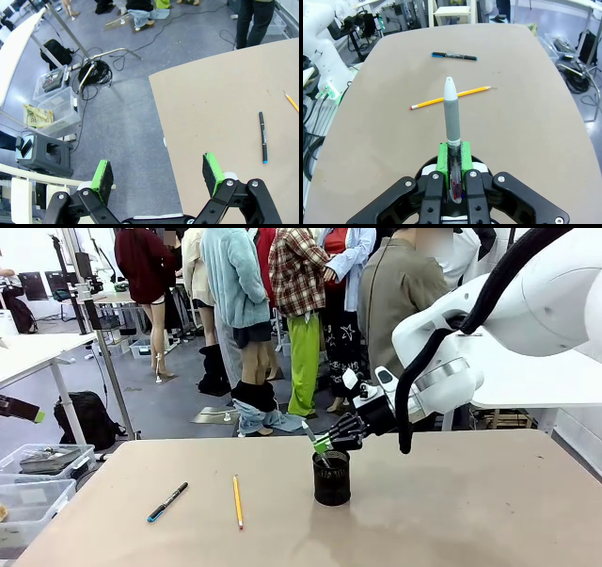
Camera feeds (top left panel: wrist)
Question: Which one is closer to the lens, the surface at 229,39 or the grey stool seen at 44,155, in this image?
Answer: The grey stool seen at 44,155.

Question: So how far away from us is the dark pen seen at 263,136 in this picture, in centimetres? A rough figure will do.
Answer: 34 cm.

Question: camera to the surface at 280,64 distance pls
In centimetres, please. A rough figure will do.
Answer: 41 cm.

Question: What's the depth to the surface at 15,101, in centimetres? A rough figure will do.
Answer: 221 cm.

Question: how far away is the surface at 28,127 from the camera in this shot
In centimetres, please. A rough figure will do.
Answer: 123 cm.

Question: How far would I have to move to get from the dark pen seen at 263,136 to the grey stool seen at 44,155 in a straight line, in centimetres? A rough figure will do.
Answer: 142 cm.

